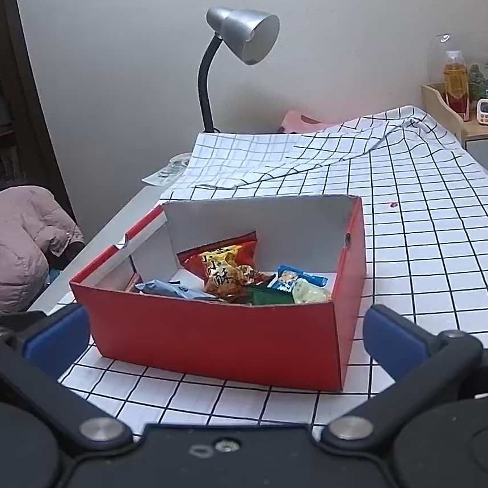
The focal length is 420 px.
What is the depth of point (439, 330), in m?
0.392
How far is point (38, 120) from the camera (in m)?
2.715
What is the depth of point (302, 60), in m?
1.193
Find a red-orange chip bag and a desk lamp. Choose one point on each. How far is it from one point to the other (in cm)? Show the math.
Red-orange chip bag: at (235, 251), depth ≈ 52.3 cm
Desk lamp: at (248, 30), depth ≈ 90.5 cm
Difference in the image plane ≈ 45.9 cm
Depth difference = 90.5 − 52.3 = 38.2 cm
Straight-line distance = √(difference in the image plane² + depth difference²) = √(45.9² + 38.2²) = 59.7 cm
